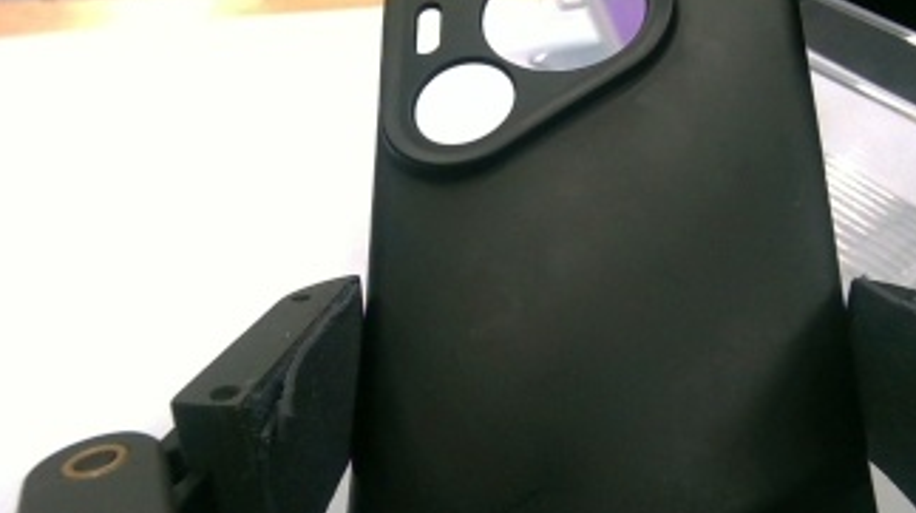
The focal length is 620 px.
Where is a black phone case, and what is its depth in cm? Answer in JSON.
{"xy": [611, 491], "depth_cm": 7.5}
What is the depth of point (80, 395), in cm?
16.6
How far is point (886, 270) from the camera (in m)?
0.27
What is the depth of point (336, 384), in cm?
8.0
